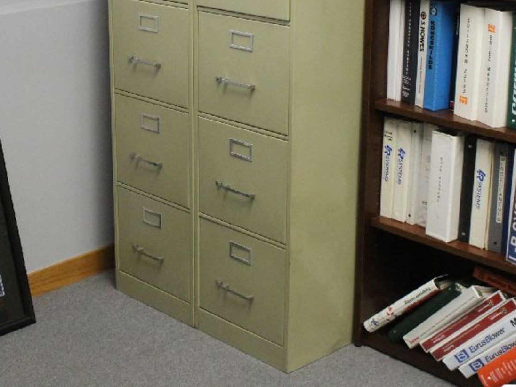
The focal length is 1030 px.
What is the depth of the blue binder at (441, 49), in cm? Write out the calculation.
Opposite edges: (443, 0), (437, 111)
Actual size ~ 27.2 cm
Apparent size = sqrt((443 - 437)**2 + (111 - 0)**2) = 111 px
Distance from the camera = focal length * actual size / apparent size = 1030 * 27.2 / 111 = 252.4 cm
